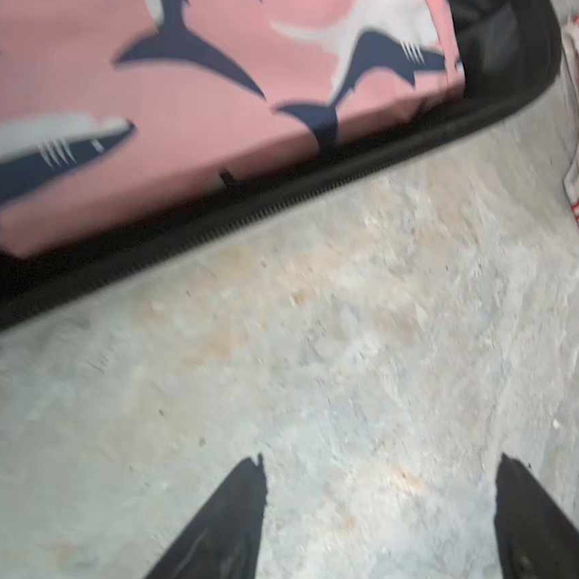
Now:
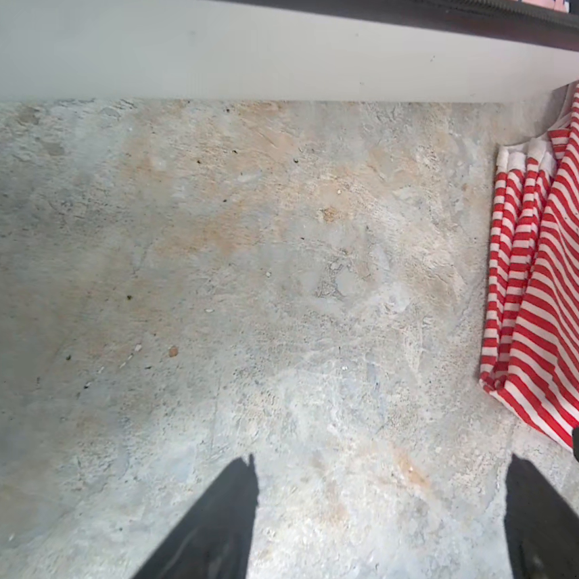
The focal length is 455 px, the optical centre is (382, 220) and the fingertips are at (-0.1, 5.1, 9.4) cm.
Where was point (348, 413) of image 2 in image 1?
[345, 447]
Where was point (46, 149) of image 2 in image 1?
[78, 326]
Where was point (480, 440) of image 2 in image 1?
[460, 437]
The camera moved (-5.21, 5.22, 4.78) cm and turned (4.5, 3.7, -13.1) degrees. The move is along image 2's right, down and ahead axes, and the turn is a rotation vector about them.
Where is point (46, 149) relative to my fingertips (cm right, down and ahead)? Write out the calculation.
Match in image 1: (78, 326)
Lens distortion: small, but non-square pixels can throw off triangulation
Depth by eye ≈ 16.1 cm
Right of the camera = (x - centre x) * depth / focal length = (46 - 382) * 16.1 / 455 = -11.9 cm
Down from the camera = (y - centre y) * depth / focal length = (149 - 220) * 16.1 / 455 = -2.5 cm
From the fingertips = (right, down, depth) - fingertips = (-11.9, -2.5, 16.1) - (-0.1, 5.1, 9.4) = (-11.8, -7.6, 6.7) cm
Between the fingers? no
